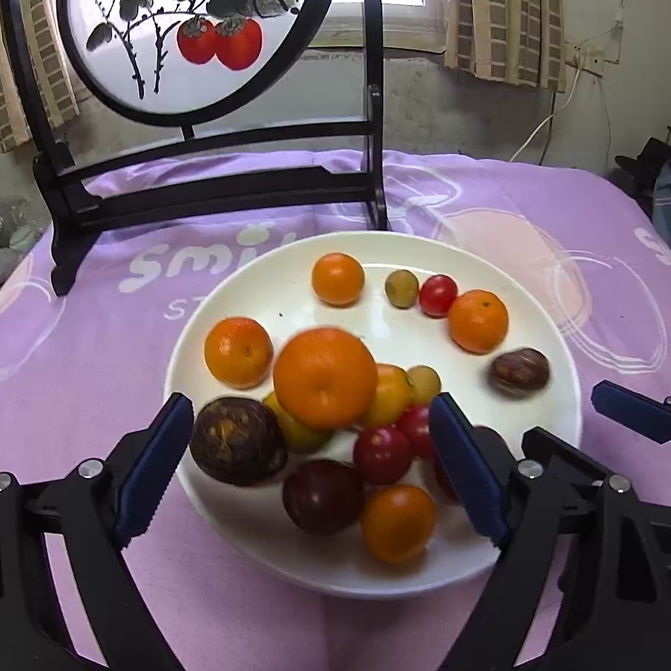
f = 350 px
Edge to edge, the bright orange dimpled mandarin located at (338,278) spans 0.04 m.
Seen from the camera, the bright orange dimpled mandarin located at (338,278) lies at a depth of 0.24 m.
